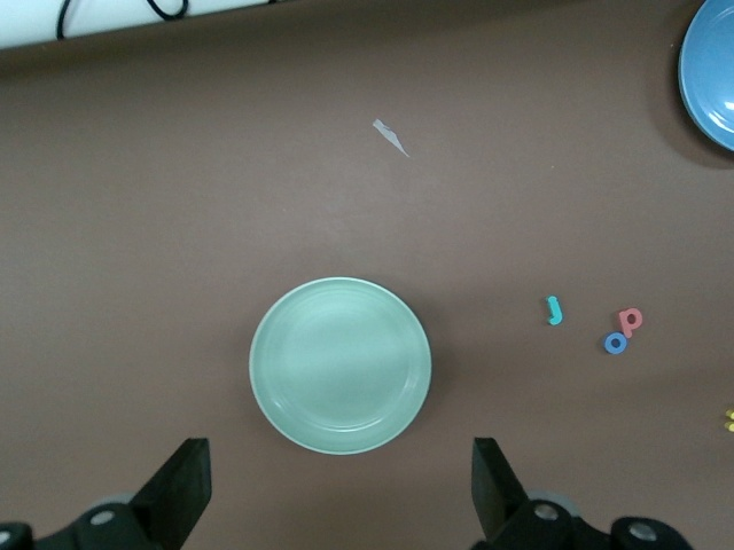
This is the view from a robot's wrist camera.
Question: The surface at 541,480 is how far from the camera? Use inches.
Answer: It's about 20.4 in away.

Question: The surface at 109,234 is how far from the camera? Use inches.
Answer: It's about 19.8 in away.

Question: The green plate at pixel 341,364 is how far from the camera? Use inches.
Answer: It's about 20.0 in away.

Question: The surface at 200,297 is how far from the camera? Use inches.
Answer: It's about 20.0 in away.

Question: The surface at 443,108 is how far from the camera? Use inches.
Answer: It's about 19.3 in away.

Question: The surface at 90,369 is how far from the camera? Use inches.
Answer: It's about 20.2 in away.

